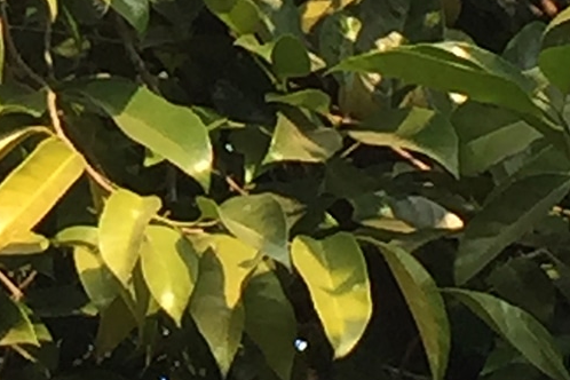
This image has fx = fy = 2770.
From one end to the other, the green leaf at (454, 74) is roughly 10 cm.
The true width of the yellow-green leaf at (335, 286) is 3 cm.
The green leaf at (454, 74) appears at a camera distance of 134 cm.
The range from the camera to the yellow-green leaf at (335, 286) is 141 cm.
